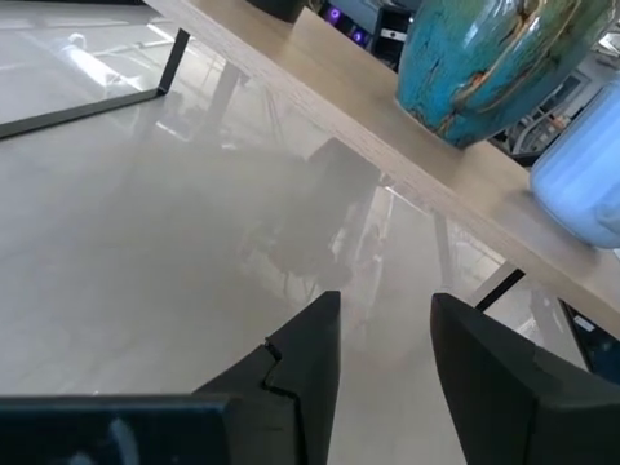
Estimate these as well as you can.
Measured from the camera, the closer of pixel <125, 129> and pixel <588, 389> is pixel <588, 389>.
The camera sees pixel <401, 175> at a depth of 212 millimeters.
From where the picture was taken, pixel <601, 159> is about 253 millimeters away.
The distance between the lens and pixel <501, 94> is 241 millimeters.
